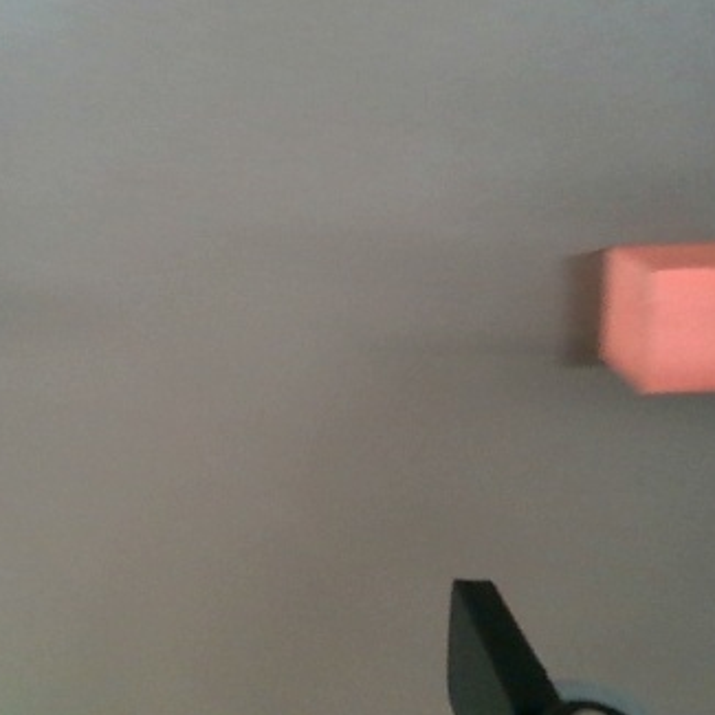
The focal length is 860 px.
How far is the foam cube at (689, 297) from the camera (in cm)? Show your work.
Actual size: about 7.6 cm
Opposite edges: (689, 245), (689, 392)
Size in pixels = 392 - 245 = 147 px
Distance from the camera = focal length * actual size / size in pixels = 860 * 7.6 / 147 = 44.5 cm
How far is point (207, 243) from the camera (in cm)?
47.4
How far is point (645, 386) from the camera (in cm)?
42.4
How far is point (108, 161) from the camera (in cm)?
46.4
